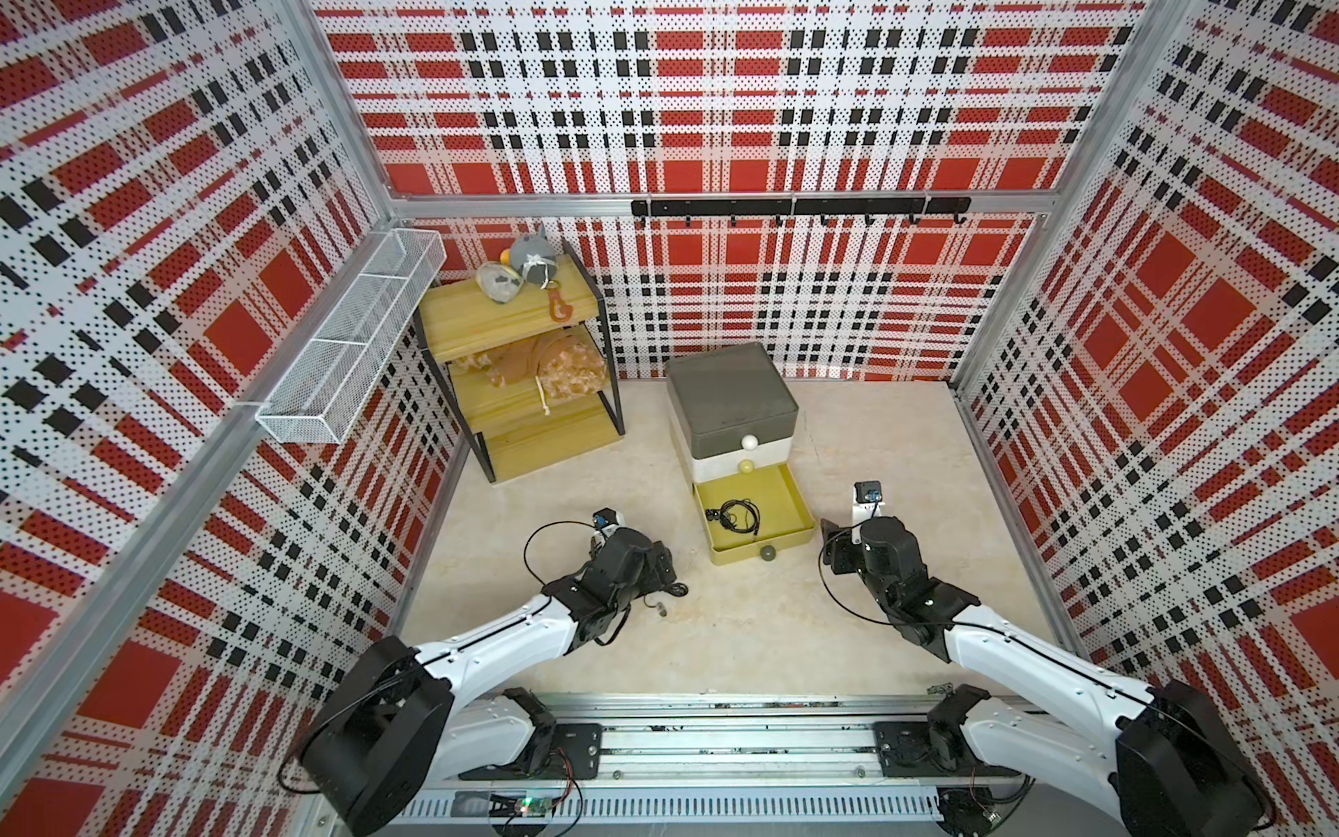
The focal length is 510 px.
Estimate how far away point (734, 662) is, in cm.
83.5
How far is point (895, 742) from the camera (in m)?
0.751
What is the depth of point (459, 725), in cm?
53.3
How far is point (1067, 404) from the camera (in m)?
0.930
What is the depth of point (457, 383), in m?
1.006
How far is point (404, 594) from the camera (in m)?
0.957
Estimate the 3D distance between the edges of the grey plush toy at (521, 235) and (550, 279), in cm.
9.0
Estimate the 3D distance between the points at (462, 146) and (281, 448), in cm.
54.9
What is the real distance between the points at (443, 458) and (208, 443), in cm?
55.5
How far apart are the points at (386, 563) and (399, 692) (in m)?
0.543
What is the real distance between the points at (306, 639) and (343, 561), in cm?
12.2
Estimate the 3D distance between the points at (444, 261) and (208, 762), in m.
0.772
